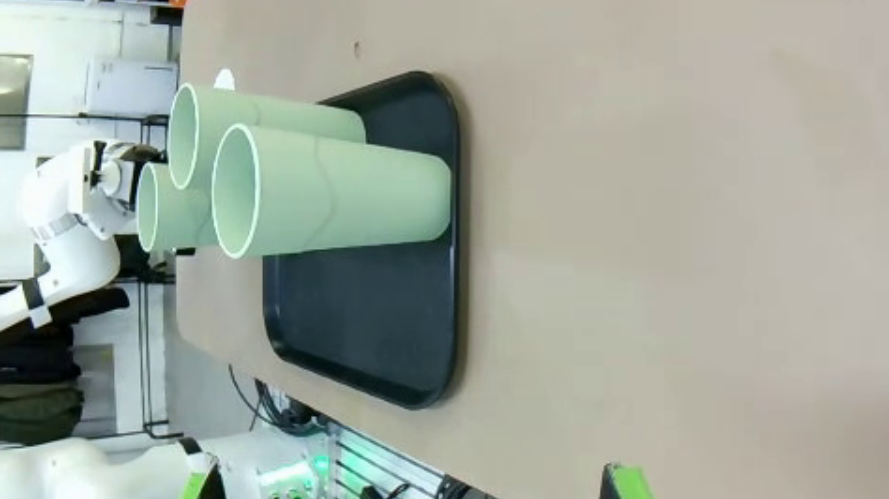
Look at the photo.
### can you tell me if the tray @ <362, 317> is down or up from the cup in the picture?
Down

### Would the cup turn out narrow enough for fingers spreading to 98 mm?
Yes

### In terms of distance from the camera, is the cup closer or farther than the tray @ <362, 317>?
Closer

